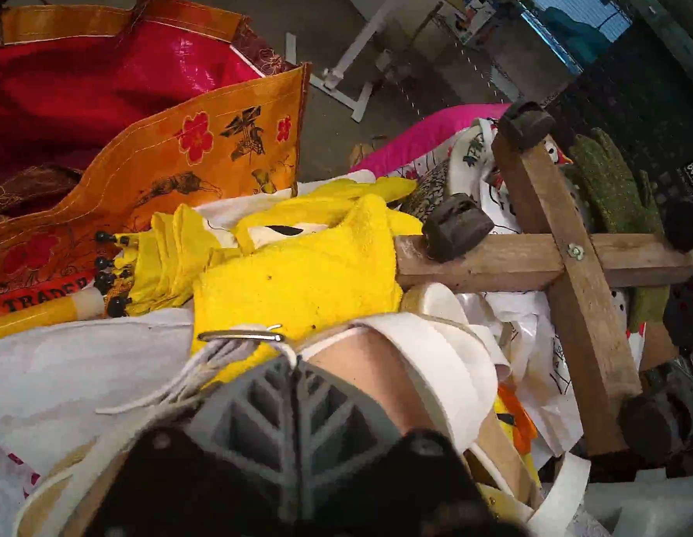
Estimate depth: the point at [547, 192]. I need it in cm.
36.2 centimeters.
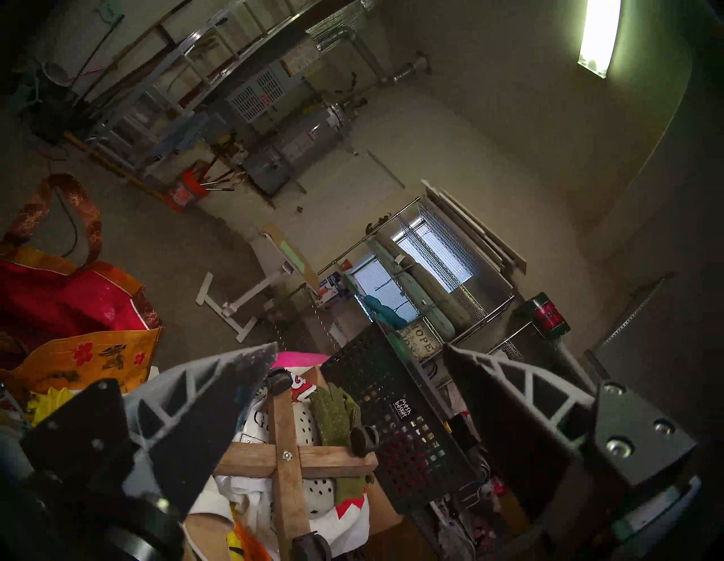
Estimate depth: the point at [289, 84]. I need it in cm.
263.0 centimeters.
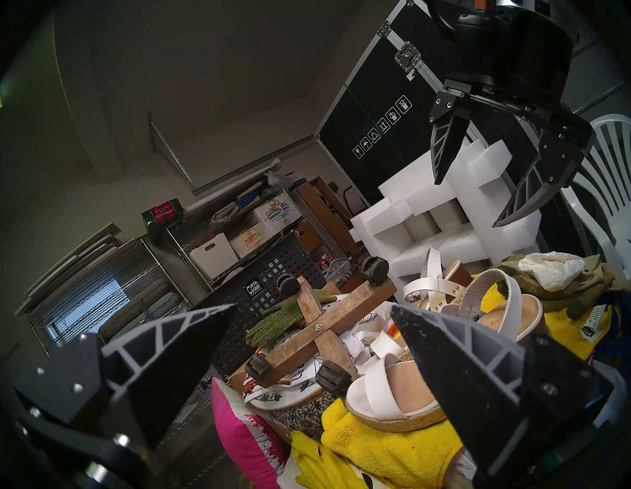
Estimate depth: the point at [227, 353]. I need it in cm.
69.3 centimeters.
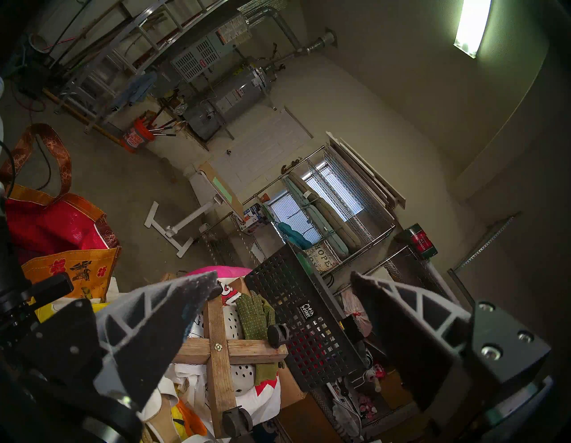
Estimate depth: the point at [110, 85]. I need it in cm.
183.5 centimeters.
